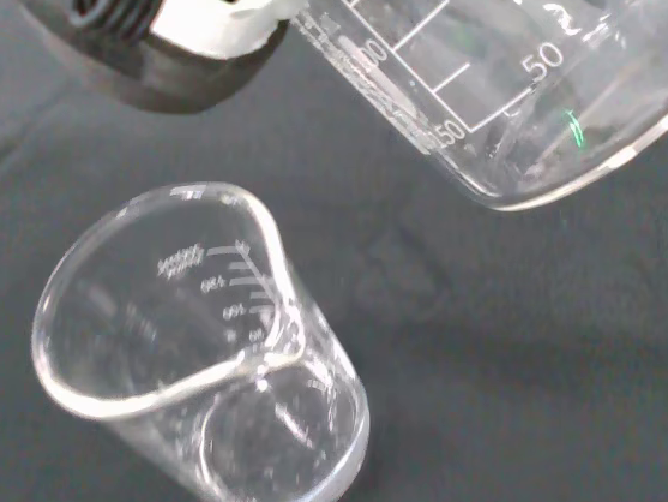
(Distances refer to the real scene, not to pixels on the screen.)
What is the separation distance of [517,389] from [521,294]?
3.9cm

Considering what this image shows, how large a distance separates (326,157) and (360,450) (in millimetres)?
148

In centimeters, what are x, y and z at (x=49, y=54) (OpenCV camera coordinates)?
(-18.5, -12.8, 48.5)

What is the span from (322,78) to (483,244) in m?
0.14

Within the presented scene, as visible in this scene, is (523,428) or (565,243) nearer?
(523,428)

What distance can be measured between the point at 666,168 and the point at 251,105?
0.683 feet

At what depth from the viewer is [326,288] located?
0.30 meters

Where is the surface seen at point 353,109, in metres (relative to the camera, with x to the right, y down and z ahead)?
(0.010, -0.071, 0.365)

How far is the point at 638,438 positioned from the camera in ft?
0.77

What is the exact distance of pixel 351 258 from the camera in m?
0.31

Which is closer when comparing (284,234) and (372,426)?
(372,426)

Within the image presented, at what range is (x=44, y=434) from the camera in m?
0.31

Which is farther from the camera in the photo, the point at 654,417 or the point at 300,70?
the point at 300,70

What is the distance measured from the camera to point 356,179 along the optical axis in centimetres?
33.6

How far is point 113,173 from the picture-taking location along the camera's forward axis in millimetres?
392

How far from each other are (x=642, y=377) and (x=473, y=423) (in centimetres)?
5.8

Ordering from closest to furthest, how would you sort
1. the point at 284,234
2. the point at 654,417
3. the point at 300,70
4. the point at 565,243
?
the point at 654,417 → the point at 565,243 → the point at 284,234 → the point at 300,70

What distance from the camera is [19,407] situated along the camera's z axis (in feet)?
1.04

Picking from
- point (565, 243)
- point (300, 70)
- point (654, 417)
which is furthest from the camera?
point (300, 70)

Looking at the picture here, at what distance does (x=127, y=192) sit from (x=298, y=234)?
4.17 inches

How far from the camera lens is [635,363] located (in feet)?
0.81

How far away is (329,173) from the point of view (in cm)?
34.3

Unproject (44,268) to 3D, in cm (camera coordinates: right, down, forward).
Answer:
(-14.1, 0.8, 36.5)
